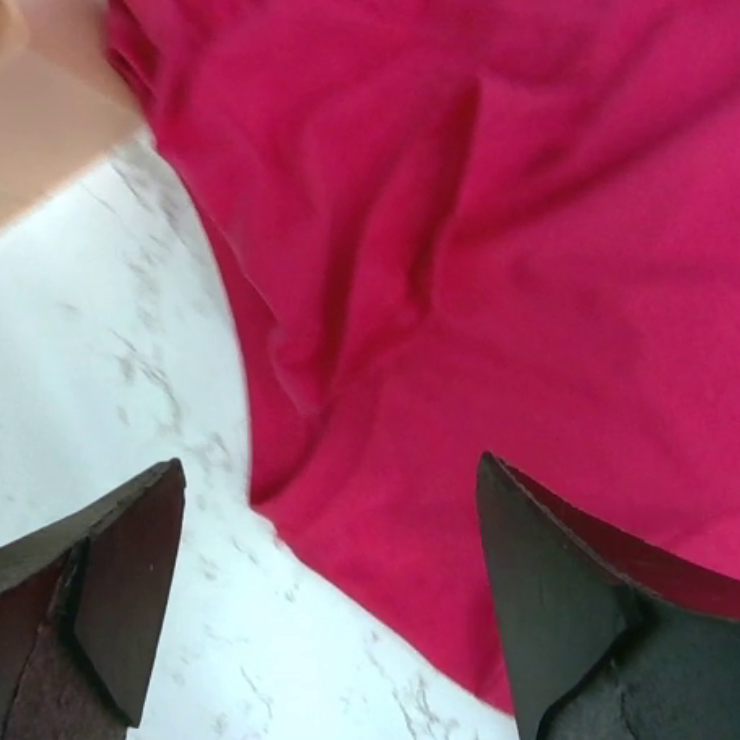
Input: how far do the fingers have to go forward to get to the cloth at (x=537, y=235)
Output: Depth-wise, along the approach, the cloth lies in front of the fingers by 4.7 in.
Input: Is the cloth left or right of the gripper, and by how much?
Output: The lateral move that lines the hand up with the cloth is 3.1 in right.
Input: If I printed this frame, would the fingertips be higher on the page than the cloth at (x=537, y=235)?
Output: No.
